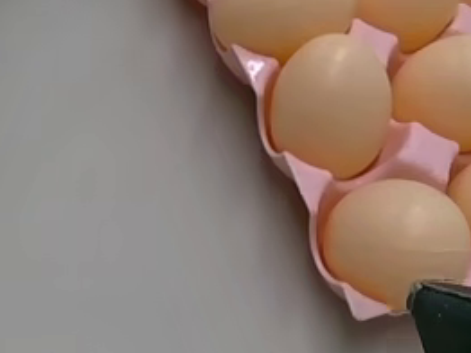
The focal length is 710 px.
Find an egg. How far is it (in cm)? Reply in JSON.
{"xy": [394, 235], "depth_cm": 20.2}
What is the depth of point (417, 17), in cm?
24.7
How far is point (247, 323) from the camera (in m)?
0.22
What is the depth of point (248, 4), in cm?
23.6
